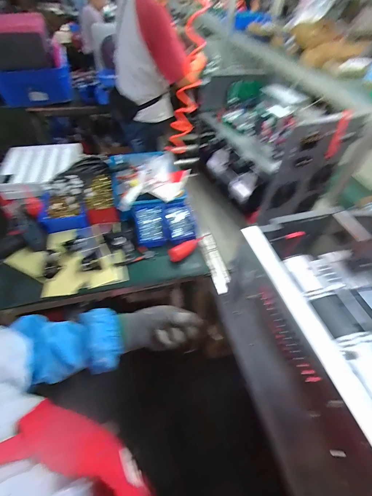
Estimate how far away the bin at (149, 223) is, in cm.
94.2
